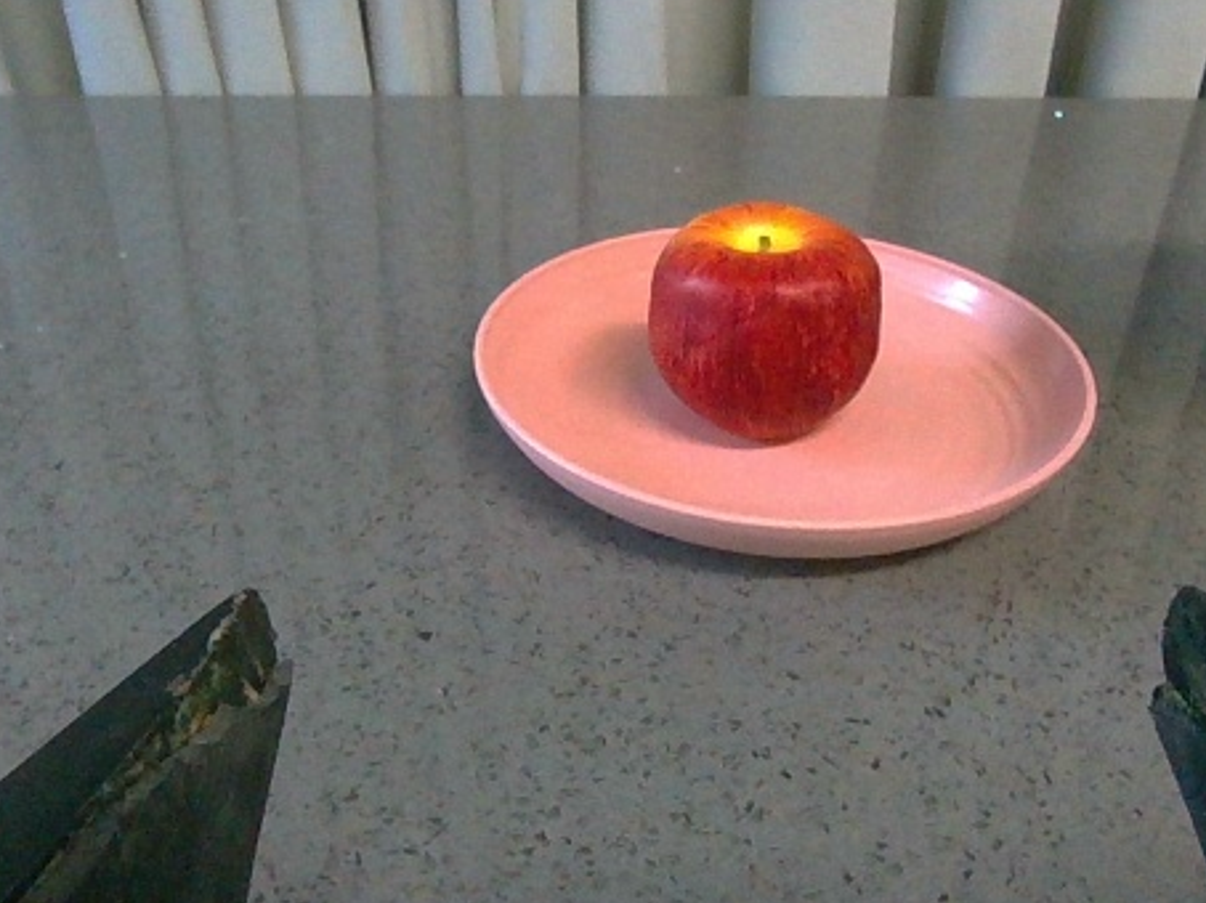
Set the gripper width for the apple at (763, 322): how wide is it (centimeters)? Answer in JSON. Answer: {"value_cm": 6.9}
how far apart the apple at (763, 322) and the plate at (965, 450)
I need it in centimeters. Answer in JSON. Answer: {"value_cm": 8.4}
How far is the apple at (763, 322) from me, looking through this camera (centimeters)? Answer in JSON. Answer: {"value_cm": 29.8}
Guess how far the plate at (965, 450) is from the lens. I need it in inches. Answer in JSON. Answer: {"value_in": 13.0}
